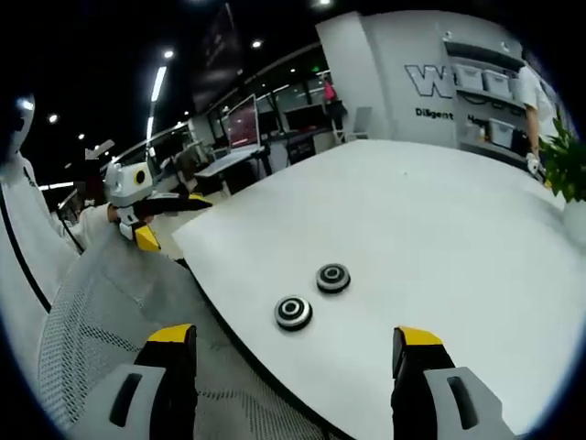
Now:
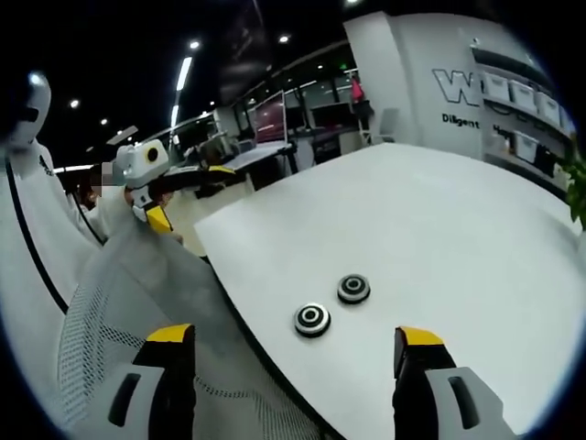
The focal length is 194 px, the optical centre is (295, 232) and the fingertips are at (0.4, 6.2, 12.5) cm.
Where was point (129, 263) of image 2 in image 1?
[109, 268]
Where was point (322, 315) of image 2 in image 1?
[303, 307]
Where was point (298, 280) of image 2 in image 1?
[276, 274]
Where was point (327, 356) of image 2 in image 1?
[311, 348]
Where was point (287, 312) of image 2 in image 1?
[267, 305]
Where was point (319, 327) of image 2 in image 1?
[300, 319]
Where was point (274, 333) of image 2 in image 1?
[254, 328]
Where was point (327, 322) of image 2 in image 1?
[308, 314]
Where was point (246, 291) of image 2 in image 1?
[224, 290]
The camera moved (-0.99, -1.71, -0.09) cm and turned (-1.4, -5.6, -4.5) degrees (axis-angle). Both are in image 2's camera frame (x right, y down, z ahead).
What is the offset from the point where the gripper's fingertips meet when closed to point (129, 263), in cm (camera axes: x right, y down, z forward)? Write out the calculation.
Match in image 1: (109, 268)
Lens distortion: too large to triangulate
Estimated depth ≈ 20.2 cm
Right of the camera ≈ -24.1 cm
Down from the camera ≈ 4.5 cm
Offset = (right, down, depth) - fingertips = (-24.1, 4.5, 20.2) - (0.4, 6.2, 12.5) = (-24.5, -1.7, 7.7) cm
Would the fingertips close on that exact spot? no
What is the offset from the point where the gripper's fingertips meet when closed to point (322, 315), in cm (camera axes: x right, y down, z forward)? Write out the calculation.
Match in image 1: (303, 307)
Lens distortion: too large to triangulate
Estimated depth ≈ 20.9 cm
Right of the camera ≈ 3.2 cm
Down from the camera ≈ 9.6 cm
Offset = (right, down, depth) - fingertips = (3.2, 9.6, 20.9) - (0.4, 6.2, 12.5) = (2.8, 3.4, 8.4) cm
Would the fingertips close on that exact spot? no
